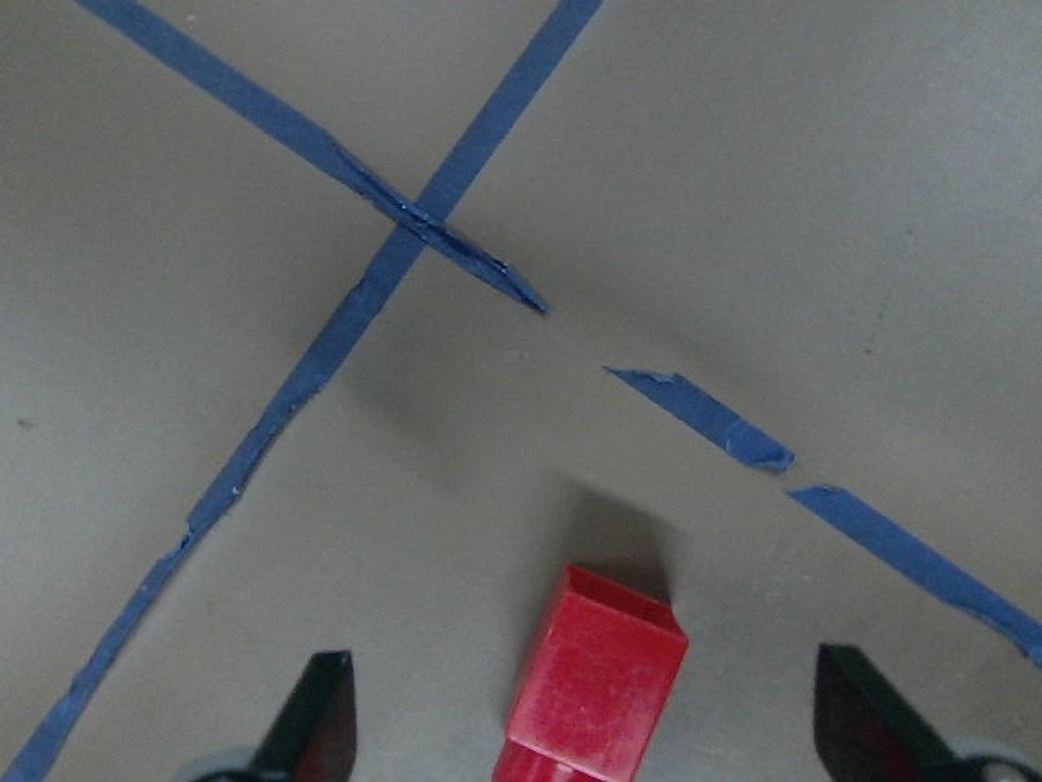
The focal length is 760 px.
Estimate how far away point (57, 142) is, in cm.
21.6
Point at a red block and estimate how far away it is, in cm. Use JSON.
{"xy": [609, 650], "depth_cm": 17.2}
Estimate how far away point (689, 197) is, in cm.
20.8
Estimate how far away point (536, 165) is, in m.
0.211
